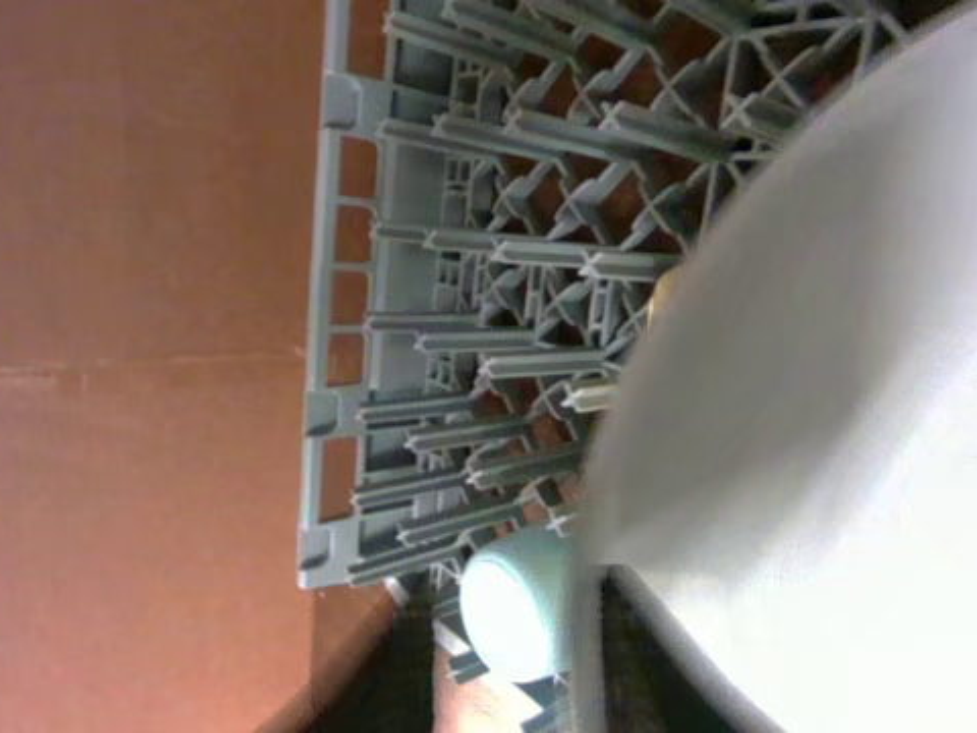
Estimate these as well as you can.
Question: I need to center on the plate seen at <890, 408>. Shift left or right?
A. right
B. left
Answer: A

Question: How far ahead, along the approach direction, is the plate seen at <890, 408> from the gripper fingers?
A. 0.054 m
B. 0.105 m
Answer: A

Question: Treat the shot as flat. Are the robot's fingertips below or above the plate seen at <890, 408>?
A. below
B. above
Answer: A

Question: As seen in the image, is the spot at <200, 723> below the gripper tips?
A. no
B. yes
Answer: B

